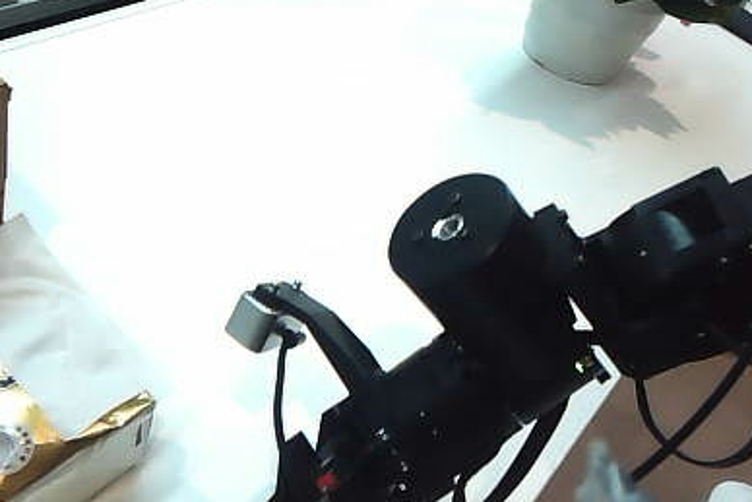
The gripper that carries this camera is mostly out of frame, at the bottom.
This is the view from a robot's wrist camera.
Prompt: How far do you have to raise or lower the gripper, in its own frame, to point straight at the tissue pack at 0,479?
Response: 258 mm down

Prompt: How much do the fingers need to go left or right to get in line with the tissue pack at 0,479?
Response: 142 mm to the left

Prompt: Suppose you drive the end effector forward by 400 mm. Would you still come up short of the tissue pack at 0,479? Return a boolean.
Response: false

